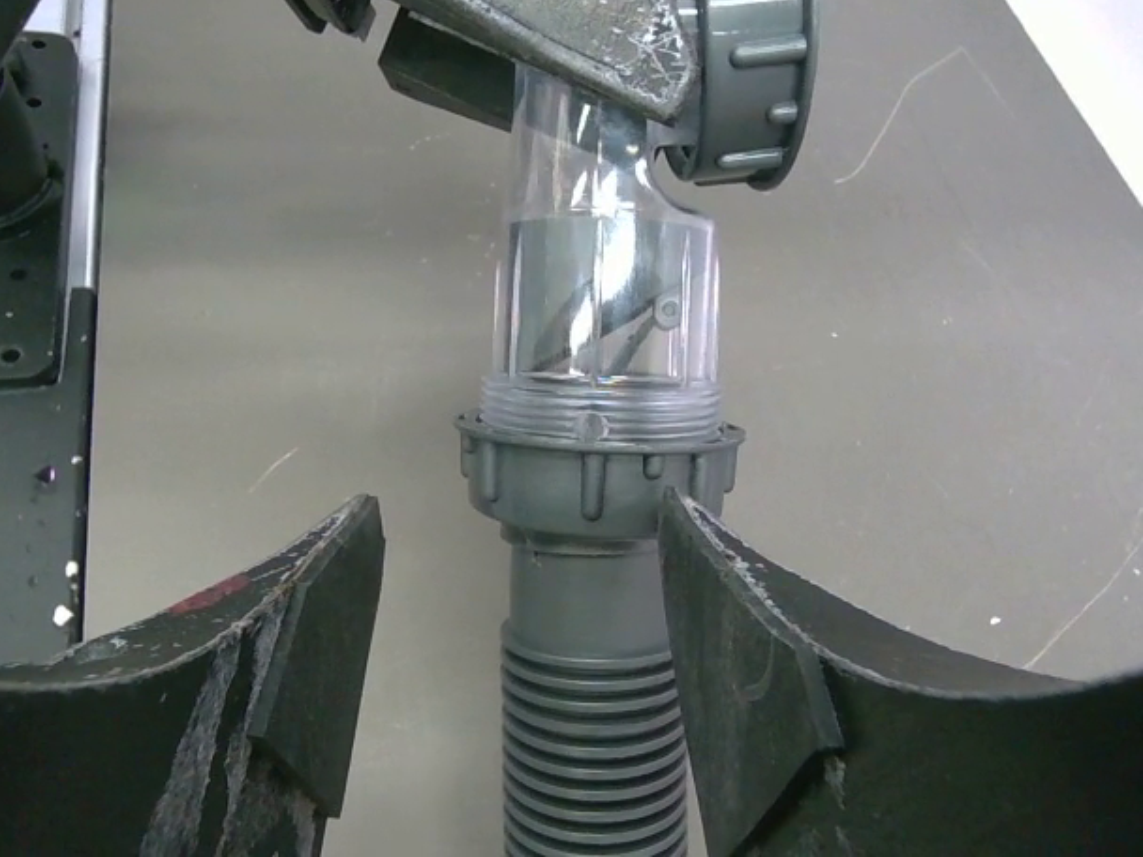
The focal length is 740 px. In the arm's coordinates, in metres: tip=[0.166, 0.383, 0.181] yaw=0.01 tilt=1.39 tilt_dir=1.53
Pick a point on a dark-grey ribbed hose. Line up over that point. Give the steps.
Dark-grey ribbed hose: pixel (593, 733)
Where the gripper would land: (516, 520)
Gap right in the picture ≈ 0.021 m
Gap up in the picture ≈ -0.038 m
Picture right, in the arm's axes = (cos(yaw), sin(yaw)) = (cos(0.01), sin(0.01)) = (1.000, 0.010)
Picture up, in the arm's axes = (-sin(yaw), cos(yaw)) = (-0.010, 1.000)
Move = gap right * picture right + gap up * picture up = 0.021 * (1.000, 0.010) + (-0.038) * (-0.010, 1.000) = (0.021, -0.038) m
Goal = tip + move = (0.166, 0.383) + (0.021, -0.038) = (0.187, 0.345) m
Length of the move = sqrt(0.021^2 + (-0.038)^2) = 0.043 m
Already lined up (within 0.02 m)? 0.043 >= 0.02, so no
